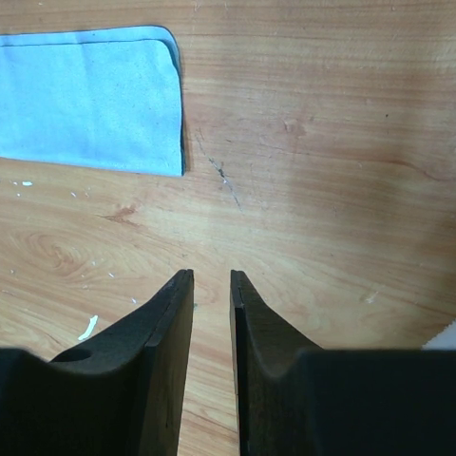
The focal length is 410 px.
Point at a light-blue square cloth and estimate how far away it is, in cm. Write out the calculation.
Location: (81, 106)
Opposite edges: (74, 31), (79, 164)
Size in the image = √((79 - 74)² + (164 - 31)²) = 133 px
Real size ≈ 6.8 cm
Depth = focal length × real size / size in the image = 410 × 6.8 / 133 = 21.0 cm
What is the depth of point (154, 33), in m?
0.185
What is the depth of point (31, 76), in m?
0.223
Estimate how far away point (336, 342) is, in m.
0.205
